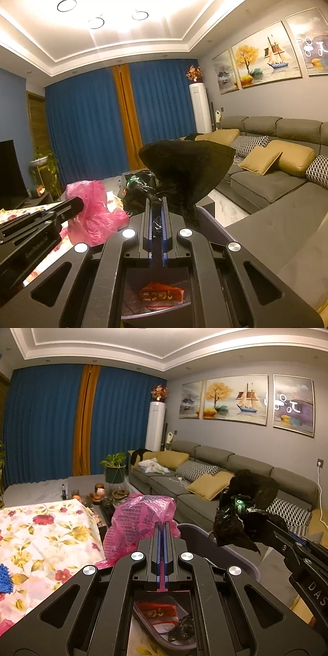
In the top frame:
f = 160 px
the black plastic bag at x=189, y=171 → the red wrapper at x=161, y=295 length (cm) = 38.2
the black plastic bag at x=189, y=171 camera distance (cm) = 14.5
the pink bag at x=96, y=214 depth estimate (cm) = 17.7
depth at the red wrapper at x=161, y=295 (cm) = 30.8
pixel x=81, y=199–the pink bag at x=96, y=214 distance (cm) = 3.2
